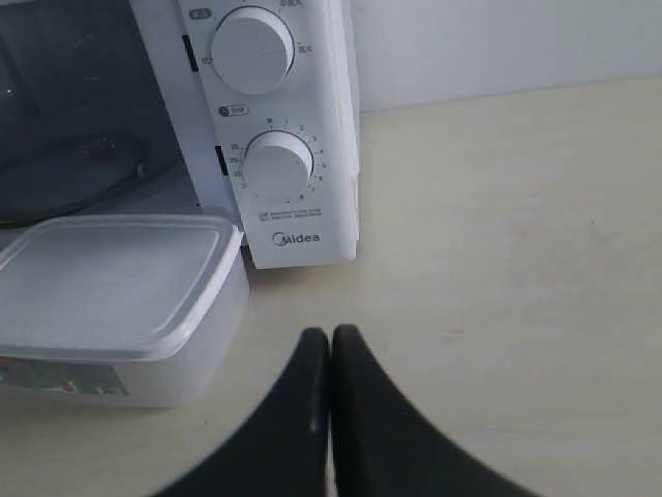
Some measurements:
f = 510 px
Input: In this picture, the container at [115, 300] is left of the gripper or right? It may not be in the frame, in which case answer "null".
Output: left
